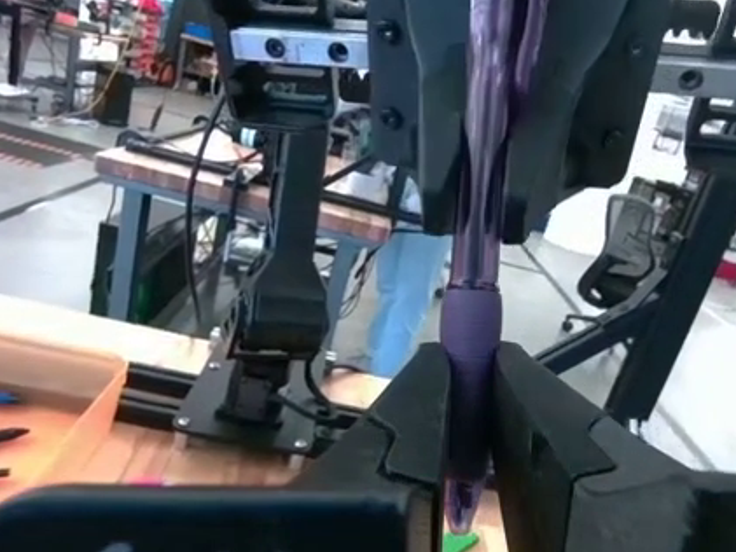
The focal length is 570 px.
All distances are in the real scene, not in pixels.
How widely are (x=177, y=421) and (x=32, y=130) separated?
5.33m

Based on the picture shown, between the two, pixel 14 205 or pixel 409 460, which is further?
pixel 14 205

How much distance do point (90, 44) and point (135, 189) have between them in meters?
4.71

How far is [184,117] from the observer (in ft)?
17.36

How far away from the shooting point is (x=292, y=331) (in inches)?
20.63

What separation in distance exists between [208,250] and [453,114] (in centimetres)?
261.9

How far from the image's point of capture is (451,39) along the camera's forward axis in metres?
0.11

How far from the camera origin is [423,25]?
0.12 metres

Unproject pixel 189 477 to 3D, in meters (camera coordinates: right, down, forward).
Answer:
(-0.150, 0.171, 0.495)

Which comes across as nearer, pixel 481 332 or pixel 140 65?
pixel 481 332

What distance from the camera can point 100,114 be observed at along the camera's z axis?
5.47m

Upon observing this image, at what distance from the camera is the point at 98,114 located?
5475 millimetres

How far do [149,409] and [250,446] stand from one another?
0.10 metres

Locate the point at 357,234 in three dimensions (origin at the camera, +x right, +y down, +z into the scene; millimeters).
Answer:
(-24, -109, 1519)

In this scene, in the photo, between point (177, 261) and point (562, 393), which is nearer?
point (562, 393)

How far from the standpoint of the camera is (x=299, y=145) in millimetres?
481

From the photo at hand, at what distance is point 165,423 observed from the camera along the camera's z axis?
542 millimetres

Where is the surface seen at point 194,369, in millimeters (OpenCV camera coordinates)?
(-187, 102, 637)

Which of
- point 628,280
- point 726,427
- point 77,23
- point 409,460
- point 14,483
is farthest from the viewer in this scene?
point 77,23

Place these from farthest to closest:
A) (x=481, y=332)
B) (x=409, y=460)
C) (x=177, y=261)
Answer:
(x=177, y=261) → (x=481, y=332) → (x=409, y=460)

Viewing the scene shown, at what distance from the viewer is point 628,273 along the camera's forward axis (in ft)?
10.72

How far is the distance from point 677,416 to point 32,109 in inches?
227.64

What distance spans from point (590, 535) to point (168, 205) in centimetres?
188.8
